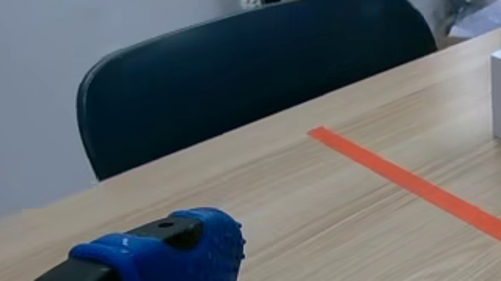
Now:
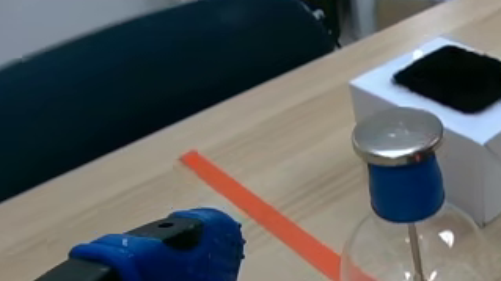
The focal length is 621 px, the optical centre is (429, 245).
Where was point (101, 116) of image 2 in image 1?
[225, 97]
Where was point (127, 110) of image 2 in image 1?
[249, 93]
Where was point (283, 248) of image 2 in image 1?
[431, 207]
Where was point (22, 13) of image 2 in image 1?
[103, 37]
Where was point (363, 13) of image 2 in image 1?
hidden
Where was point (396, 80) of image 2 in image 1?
out of view
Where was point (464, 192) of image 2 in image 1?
out of view
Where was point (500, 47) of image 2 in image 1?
out of view
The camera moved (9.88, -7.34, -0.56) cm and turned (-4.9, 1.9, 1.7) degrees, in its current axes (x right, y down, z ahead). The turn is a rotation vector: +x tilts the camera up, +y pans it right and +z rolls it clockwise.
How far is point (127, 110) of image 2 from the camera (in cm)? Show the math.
In image 1: (249, 93)
Lens distortion: small
Corrected for the turn = (249, 93) rotated by (4.9, -1.9, -1.7) degrees = (216, 39)
Parallax in x = 216 − 127 = 89 px
Pixels from centre = 216 − 429 = -213 px
Depth = (focal length × move right − pixels from centre × move ahead) ÷ parallax = (621 × 9.88 − (-213) × (-0.56)) ÷ 89 = (6135.48 − 119.28) ÷ 89 = 6016.2 ÷ 89 = 67.6 cm
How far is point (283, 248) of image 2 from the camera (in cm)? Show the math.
In image 1: (431, 207)
Lens distortion: small
Corrected for the turn = (431, 207) rotated by (4.9, -1.9, -1.7) degrees = (408, 154)
Parallax in x = 408 − 283 = 125 px
Pixels from centre = 408 − 429 = -21 px
Depth = (focal length × move right − pixels from centre × move ahead) ÷ parallax = (621 × 9.88 − (-21) × (-0.56)) ÷ 125 = (6135.48 − 11.76) ÷ 125 = 6123.72 ÷ 125 = 49.0 cm
